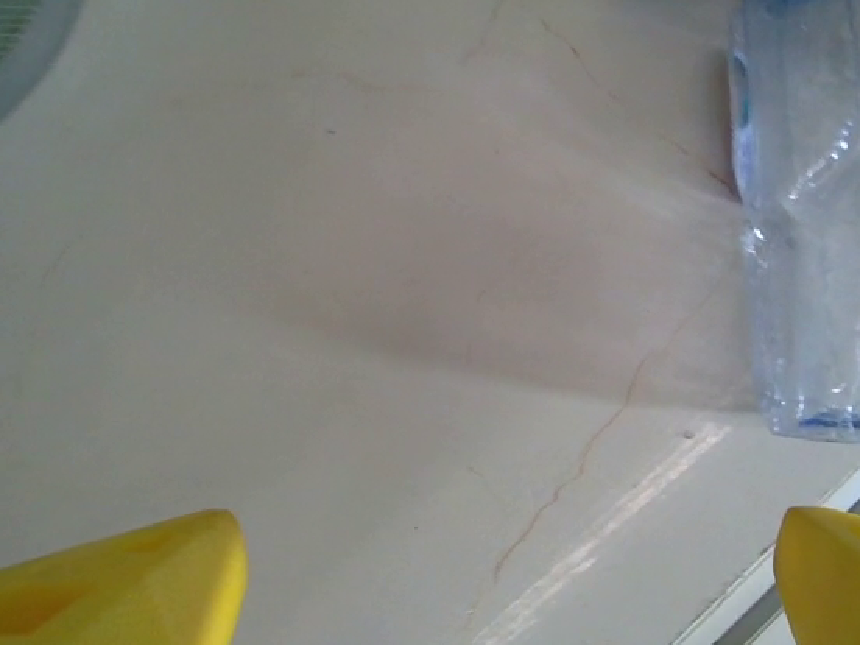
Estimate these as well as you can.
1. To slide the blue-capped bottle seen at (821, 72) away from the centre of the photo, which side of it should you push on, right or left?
Left
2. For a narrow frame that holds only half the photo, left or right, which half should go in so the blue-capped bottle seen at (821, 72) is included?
Right
